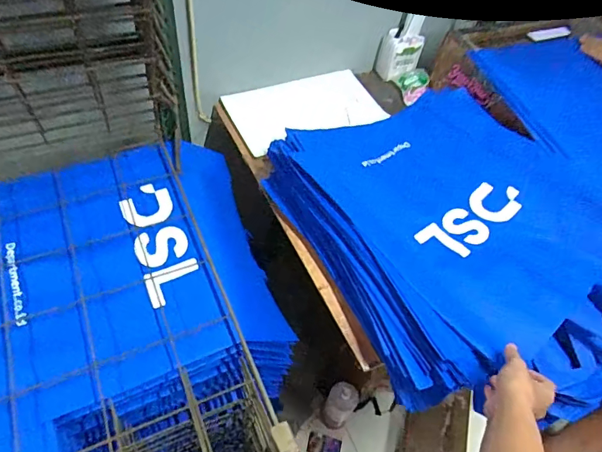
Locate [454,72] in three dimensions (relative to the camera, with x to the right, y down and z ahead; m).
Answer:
(0.383, -0.382, 1.096)

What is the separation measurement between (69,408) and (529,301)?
2.312ft

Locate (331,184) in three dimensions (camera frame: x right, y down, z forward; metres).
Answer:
(0.058, -0.079, 0.844)

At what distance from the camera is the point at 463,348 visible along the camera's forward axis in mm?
646

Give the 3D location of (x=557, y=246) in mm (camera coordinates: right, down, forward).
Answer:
(459, 36, 789)

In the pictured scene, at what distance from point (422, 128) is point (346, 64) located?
37.2cm

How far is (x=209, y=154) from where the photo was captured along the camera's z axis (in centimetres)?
98.3

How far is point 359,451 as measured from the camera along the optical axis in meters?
1.338

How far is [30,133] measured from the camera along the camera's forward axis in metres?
0.763

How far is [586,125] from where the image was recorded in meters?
0.940

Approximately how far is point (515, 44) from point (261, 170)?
723 mm

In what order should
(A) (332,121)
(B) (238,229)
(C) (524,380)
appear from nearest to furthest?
(C) (524,380) < (B) (238,229) < (A) (332,121)

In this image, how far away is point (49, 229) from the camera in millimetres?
750

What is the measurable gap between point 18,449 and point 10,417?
43mm

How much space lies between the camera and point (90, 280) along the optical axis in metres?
0.701

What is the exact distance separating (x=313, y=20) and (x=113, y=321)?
95.9 centimetres

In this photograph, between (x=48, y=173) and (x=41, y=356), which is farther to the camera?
(x=48, y=173)

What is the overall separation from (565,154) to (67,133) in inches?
38.38

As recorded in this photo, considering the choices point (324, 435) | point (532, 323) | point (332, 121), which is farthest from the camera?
point (324, 435)

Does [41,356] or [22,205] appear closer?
[41,356]

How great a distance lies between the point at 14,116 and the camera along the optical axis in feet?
2.409

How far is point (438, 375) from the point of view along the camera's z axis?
0.627m

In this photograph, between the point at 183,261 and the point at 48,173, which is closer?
the point at 183,261
